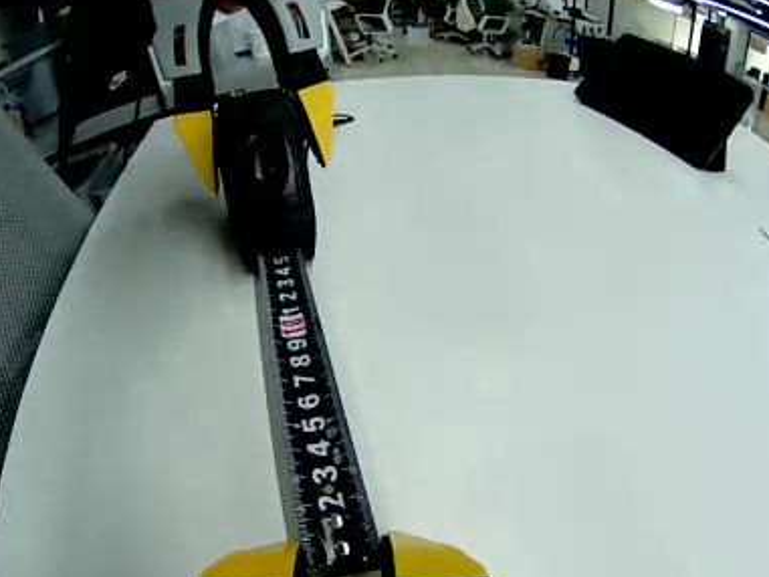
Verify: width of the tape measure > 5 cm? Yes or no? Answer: No
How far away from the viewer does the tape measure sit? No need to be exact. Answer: ~12 cm
